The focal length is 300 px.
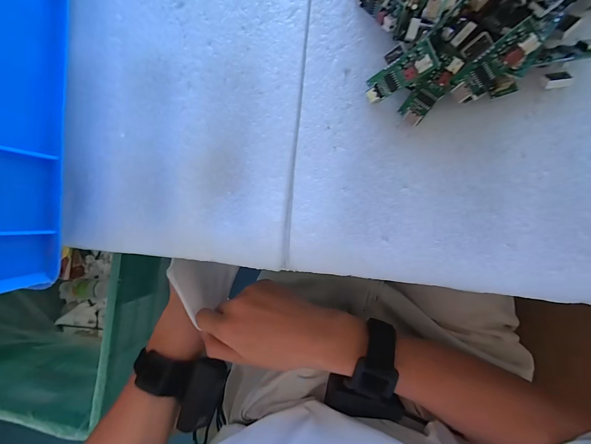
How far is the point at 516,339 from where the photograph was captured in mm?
322

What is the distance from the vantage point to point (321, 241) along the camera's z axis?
0.180 meters

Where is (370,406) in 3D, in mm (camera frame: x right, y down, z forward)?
(69, 170, 274)

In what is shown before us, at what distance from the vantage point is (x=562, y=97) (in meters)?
0.159

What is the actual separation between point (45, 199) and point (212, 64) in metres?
0.146

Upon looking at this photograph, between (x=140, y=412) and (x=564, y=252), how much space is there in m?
0.368

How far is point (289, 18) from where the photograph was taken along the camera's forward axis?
183 millimetres

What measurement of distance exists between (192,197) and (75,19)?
147 millimetres

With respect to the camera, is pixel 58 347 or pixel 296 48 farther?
pixel 58 347

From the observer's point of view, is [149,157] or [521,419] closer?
[149,157]

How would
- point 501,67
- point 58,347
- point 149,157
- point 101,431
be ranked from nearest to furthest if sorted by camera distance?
1. point 501,67
2. point 149,157
3. point 101,431
4. point 58,347

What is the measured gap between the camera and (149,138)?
0.660 feet

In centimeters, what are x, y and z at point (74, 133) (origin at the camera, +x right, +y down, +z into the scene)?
(-15.3, -6.1, 20.5)

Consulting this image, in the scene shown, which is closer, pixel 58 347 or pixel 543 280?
pixel 543 280

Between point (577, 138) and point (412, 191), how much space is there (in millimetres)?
88

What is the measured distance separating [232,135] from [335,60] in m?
0.077

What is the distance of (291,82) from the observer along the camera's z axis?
0.183 metres

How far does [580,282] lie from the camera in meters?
0.161

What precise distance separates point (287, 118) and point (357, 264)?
9.9cm

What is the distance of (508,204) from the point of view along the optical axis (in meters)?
0.165

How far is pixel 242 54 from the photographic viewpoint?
0.188 metres

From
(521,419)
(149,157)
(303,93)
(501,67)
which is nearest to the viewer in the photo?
(501,67)

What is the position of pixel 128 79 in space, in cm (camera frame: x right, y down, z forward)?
(-11.3, -9.6, 20.1)
